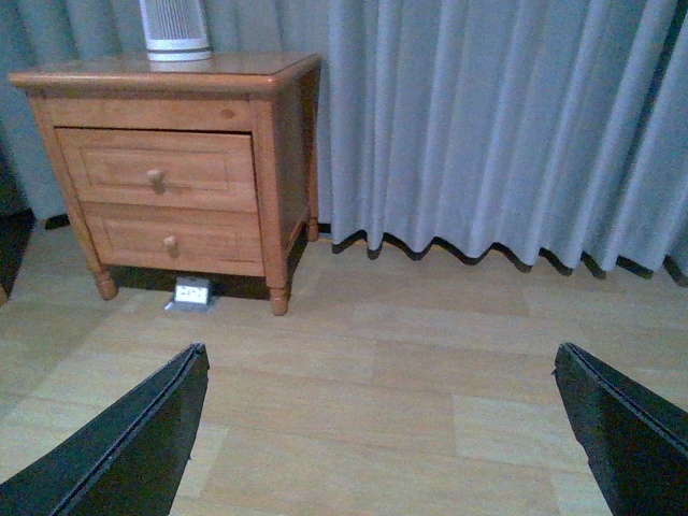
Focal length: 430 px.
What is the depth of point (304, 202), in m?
1.07
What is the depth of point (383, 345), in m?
0.89
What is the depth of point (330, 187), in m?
1.11
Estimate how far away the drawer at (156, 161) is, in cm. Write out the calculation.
Physical span ≈ 14.5 cm
Endpoints: (154, 206), (158, 131)
Span in pixels = √((158 - 154)² + (206 - 131)²) = 75 px
Distance from the camera = focal length · physical span / span in pixels = 430 · 14.5 / 75 = 83.1 cm
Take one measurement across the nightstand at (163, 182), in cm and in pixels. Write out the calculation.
Physical span ≈ 54.9 cm
Endpoints: (58, 181), (315, 184)
Span in pixels = √((315 - 58)² + (184 - 181)²) = 257 px
